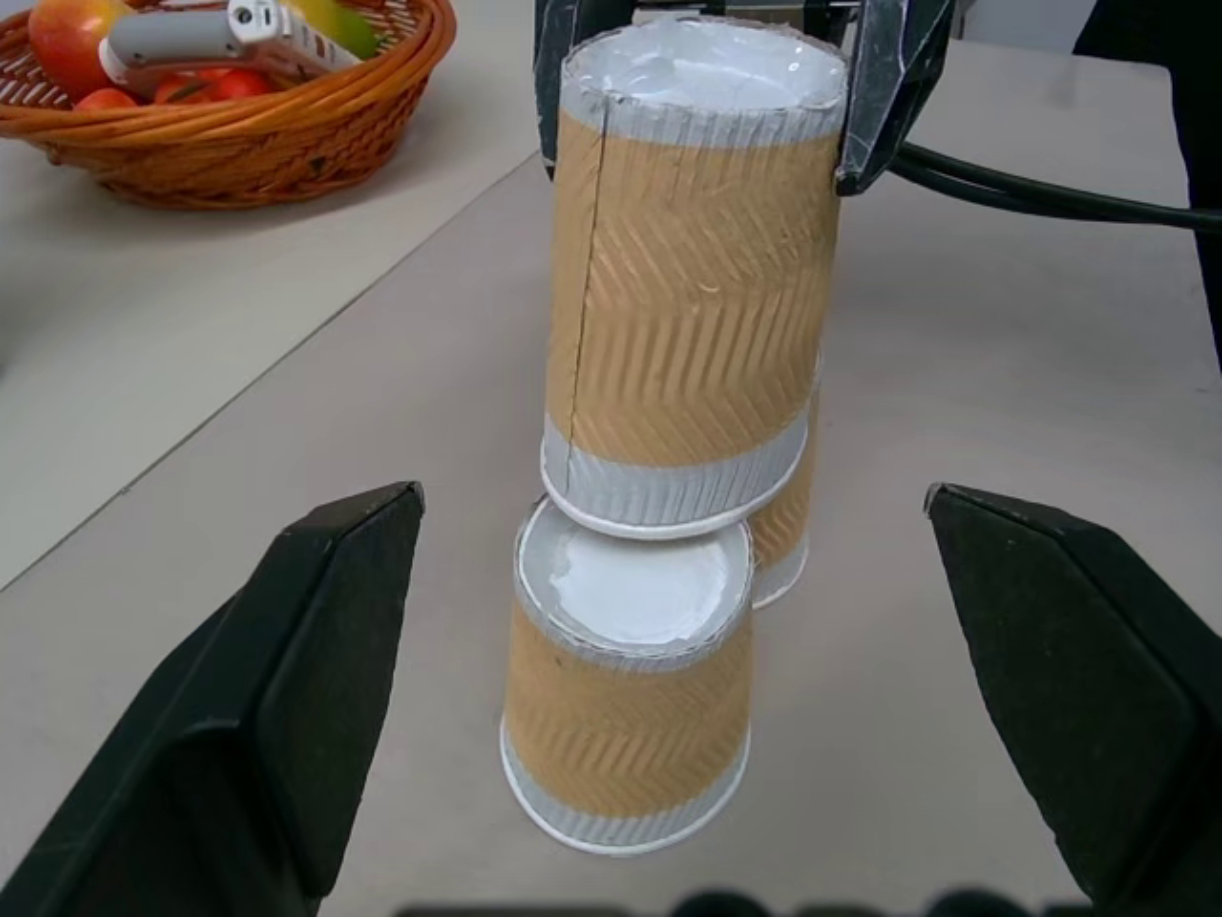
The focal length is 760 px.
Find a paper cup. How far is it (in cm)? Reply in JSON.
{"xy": [625, 726], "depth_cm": 15.4}
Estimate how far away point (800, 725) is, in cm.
20.9
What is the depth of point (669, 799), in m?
0.173
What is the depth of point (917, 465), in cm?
28.1
